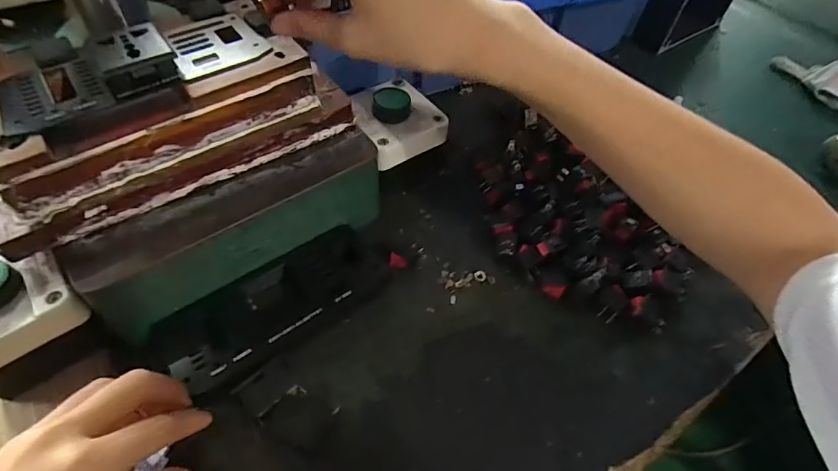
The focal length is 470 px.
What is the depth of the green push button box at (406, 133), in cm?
35.6
